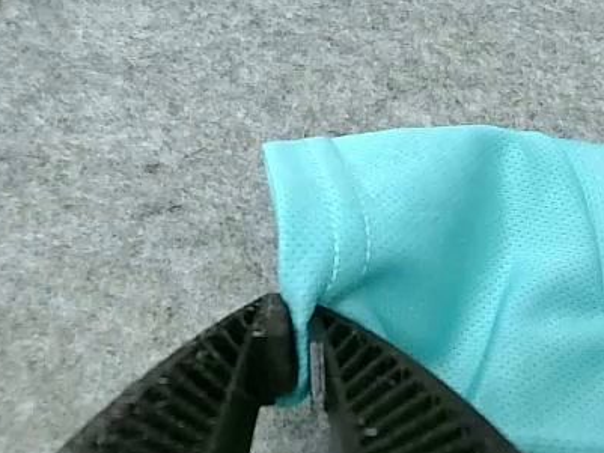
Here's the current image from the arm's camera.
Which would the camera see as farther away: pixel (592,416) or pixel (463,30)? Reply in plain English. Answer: Of the two, pixel (592,416) and pixel (463,30), the farther is pixel (463,30).
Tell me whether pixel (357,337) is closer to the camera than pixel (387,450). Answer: Nope.
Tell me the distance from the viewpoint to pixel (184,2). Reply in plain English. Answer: The estimated depth of pixel (184,2) from the camera is 23.0 cm.
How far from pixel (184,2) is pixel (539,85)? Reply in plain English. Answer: A straight line from pixel (539,85) to pixel (184,2) would be 11.9 cm long.
